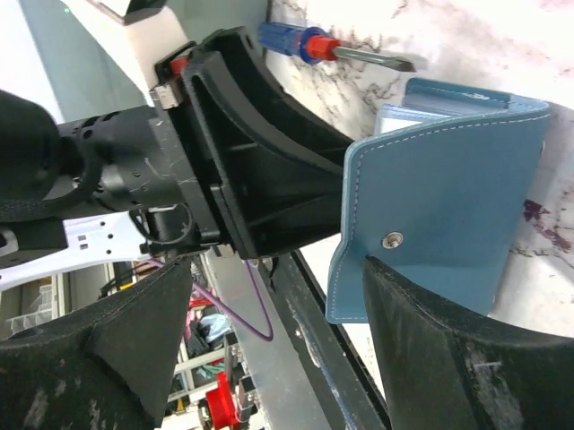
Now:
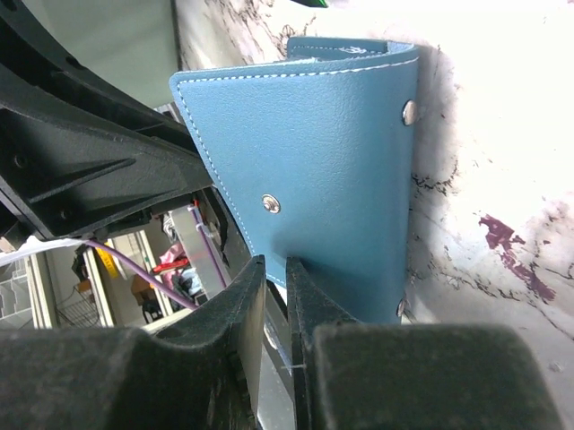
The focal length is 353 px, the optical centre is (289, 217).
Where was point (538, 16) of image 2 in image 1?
[550, 77]
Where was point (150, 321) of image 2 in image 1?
hidden
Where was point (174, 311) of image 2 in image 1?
[190, 357]
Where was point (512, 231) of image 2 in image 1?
[541, 206]
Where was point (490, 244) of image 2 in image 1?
[526, 218]
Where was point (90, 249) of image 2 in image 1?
[115, 289]
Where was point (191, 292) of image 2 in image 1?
[208, 339]
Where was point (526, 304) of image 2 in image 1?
[553, 256]
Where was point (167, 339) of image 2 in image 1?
on the gripper
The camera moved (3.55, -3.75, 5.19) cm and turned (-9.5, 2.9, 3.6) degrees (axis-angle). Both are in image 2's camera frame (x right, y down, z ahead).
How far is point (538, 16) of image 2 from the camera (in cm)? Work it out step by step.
Match in image 1: (550, 77)
Lens distortion: small
Without the rotation = (550, 77) rotated by (9.5, -2.9, -3.6) degrees = (533, -6)
Parallax in y = -6 - 16 = -22 px
Pixels from centre = -6 - 217 = -223 px
Depth = (focal length * move down - pixels from centre * move ahead) / parallax = (353 * (-3.75) - (-223) * 5.19) / (-22) = (-1323.75 - (-1157.37)) / (-22) = -166.38 / (-22) = 7.6 cm
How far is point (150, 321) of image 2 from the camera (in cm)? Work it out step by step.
Match in image 1: hidden, so can't triangulate
Depth: about 221.0 cm
